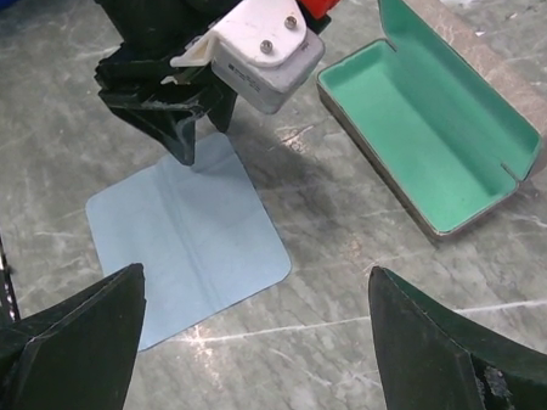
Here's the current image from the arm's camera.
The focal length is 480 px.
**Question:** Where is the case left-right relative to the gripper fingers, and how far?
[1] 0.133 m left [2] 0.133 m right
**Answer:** [2]

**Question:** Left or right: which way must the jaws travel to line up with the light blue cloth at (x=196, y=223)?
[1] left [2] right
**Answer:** [1]

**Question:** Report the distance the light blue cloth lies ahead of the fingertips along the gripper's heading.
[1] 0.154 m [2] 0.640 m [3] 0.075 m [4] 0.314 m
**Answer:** [1]

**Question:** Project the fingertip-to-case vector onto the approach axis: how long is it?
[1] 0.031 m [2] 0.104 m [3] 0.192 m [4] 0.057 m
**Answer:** [3]

